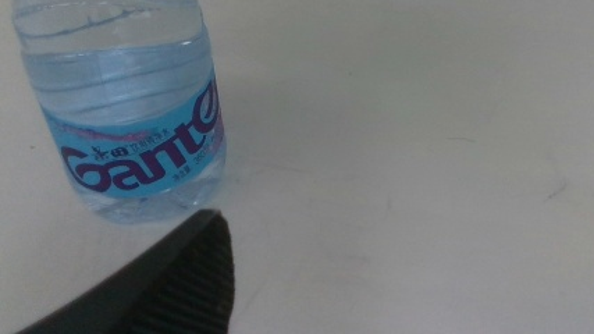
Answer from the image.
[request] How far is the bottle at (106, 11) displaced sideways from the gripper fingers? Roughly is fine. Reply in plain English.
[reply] 0.10 m to the left.
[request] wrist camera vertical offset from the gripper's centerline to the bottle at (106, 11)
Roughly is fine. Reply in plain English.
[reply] 0.02 m up relative to the gripper axis.
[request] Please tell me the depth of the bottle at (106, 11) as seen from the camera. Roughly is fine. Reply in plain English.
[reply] That's 0.20 m.
